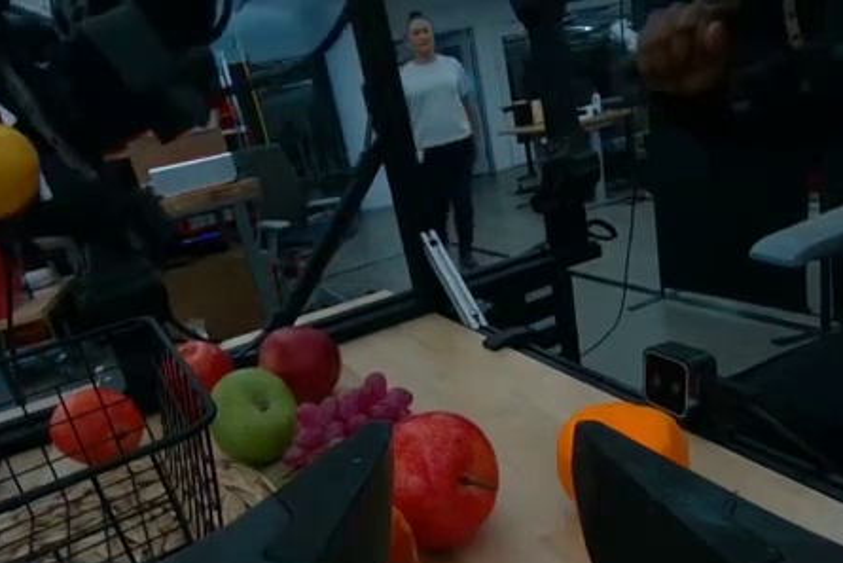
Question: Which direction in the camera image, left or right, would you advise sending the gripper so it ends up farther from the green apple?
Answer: Right

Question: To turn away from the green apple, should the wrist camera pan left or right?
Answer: Right

